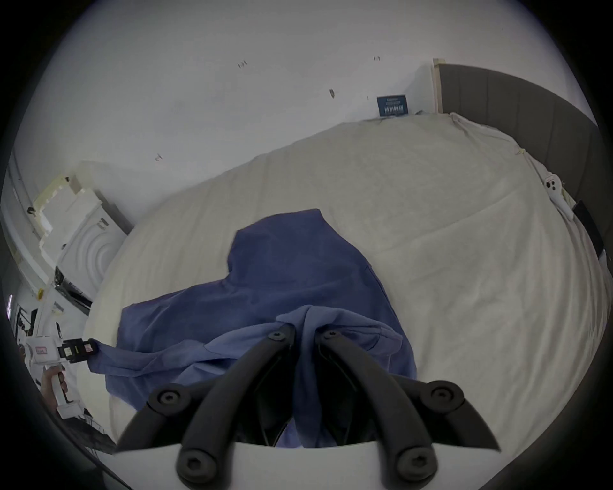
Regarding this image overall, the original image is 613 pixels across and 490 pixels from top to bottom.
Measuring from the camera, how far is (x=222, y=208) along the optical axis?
0.50 metres

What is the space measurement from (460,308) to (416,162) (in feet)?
1.18

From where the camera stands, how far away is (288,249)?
282mm

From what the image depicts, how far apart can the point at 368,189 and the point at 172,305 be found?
45.5 centimetres

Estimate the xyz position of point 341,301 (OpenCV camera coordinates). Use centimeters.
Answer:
(4.3, 7.0, 21.7)

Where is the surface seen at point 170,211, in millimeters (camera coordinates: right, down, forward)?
(-633, -157, 686)

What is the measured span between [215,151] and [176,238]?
1.831ft

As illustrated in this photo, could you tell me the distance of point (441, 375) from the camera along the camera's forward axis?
127 millimetres

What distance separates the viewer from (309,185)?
425 millimetres

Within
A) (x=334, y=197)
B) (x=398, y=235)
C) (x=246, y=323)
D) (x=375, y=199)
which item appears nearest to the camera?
(x=246, y=323)

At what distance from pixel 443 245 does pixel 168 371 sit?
467mm

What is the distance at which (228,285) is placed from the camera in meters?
0.27

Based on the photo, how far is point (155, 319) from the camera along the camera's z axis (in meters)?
0.26

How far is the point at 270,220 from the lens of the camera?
31.3 cm

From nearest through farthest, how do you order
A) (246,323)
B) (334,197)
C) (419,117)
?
(246,323) < (334,197) < (419,117)

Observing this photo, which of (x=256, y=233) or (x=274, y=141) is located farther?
(x=274, y=141)

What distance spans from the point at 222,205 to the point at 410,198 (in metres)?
0.50

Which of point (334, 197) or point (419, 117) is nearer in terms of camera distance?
point (334, 197)

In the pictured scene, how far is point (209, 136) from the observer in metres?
0.72

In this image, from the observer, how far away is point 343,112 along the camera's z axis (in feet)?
2.37

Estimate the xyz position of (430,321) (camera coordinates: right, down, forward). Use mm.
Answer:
(146, 90, 170)

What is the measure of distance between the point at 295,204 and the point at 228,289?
0.23m

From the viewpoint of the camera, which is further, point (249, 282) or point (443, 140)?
point (443, 140)
